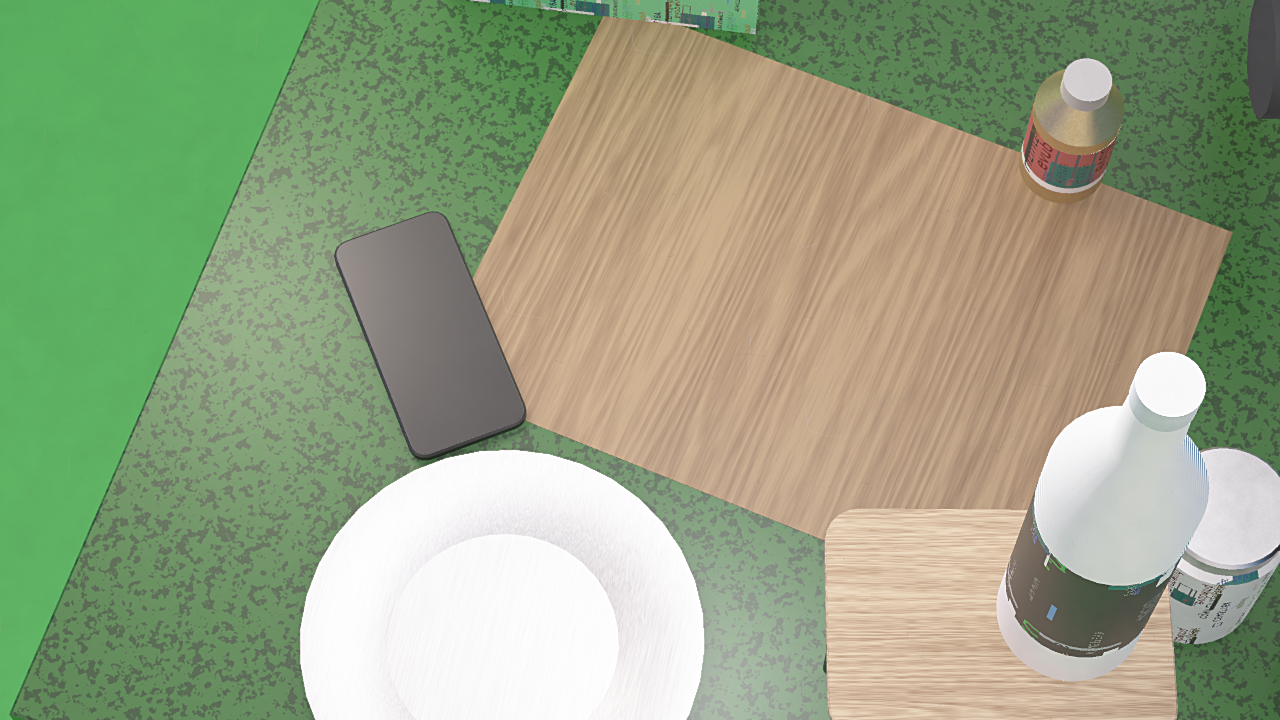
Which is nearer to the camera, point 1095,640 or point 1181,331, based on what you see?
point 1095,640

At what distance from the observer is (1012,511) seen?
4.982 feet

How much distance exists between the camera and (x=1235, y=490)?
1.64m

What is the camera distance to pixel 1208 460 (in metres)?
1.65

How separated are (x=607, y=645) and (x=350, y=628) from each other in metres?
0.15

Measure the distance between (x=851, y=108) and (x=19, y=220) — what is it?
1.21m

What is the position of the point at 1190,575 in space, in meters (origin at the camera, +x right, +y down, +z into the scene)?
(0.314, 0.123, 1.639)

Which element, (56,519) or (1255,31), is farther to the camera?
(56,519)

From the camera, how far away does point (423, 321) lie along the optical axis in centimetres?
181.6

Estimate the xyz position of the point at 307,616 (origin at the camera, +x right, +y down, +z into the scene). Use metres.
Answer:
(-0.200, 0.154, 1.732)

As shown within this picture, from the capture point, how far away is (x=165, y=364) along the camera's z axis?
1.81 metres

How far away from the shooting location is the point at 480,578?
1.75m

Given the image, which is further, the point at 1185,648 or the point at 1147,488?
the point at 1185,648

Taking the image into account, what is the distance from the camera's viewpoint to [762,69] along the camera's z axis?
1.90 metres

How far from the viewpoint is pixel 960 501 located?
177.8cm

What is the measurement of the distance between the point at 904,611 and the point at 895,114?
488 mm

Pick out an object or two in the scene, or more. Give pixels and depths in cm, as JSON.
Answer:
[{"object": "phone", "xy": [430, 336], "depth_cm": 181.2}]

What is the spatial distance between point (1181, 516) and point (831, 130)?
631mm
